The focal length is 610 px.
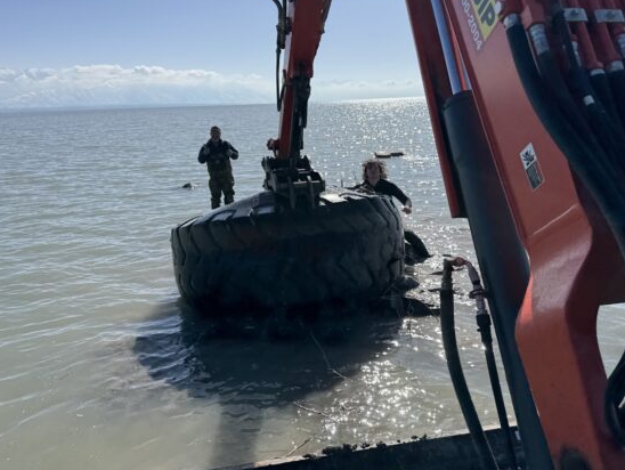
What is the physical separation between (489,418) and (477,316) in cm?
226

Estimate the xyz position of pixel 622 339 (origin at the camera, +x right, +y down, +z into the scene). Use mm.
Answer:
(2480, 835, 4925)

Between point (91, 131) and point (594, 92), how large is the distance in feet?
172

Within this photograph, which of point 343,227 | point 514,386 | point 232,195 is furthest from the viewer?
point 232,195

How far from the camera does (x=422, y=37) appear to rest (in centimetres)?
254

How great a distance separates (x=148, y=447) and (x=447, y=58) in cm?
301

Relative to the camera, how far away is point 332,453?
3.30 meters

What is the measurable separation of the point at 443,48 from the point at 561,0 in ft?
2.25

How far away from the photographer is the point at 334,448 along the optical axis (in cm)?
335

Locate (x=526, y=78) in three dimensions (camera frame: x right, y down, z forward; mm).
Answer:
(553, -406, 1573)

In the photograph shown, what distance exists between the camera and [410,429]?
3894 millimetres

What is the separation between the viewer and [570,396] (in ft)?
4.98

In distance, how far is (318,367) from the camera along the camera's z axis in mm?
4750

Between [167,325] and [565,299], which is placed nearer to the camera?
[565,299]

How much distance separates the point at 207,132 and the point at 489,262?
4634 centimetres

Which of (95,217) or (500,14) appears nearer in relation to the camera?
(500,14)

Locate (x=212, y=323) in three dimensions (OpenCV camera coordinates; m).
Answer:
(-0.93, 0.83, 5.75)

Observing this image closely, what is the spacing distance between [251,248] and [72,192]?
11746 mm

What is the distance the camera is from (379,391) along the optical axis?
172 inches

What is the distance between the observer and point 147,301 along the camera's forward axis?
6833 mm

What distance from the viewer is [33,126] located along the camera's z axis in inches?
2676

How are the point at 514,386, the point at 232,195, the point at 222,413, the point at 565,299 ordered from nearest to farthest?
1. the point at 565,299
2. the point at 514,386
3. the point at 222,413
4. the point at 232,195
